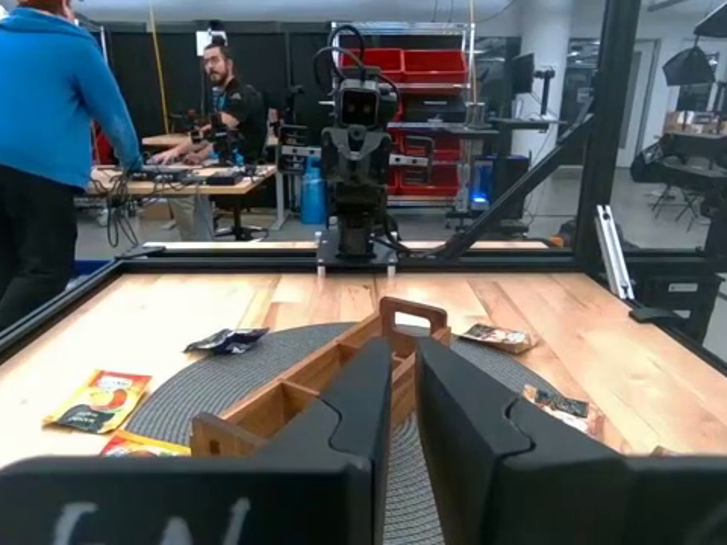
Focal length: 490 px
1. Find the depth of point column 377, row 156.
57.5 cm
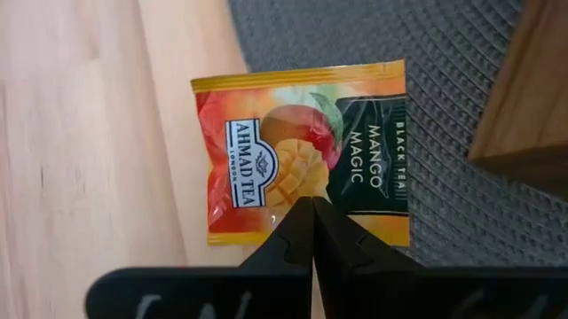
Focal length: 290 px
2. Find the depth of point column 417, row 216.
10.1 cm
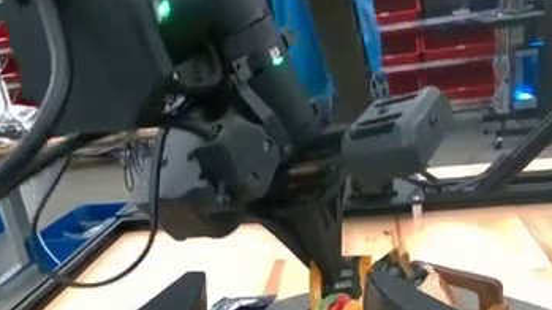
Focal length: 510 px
3. Find the depth of point column 111, row 201.
325.6 cm
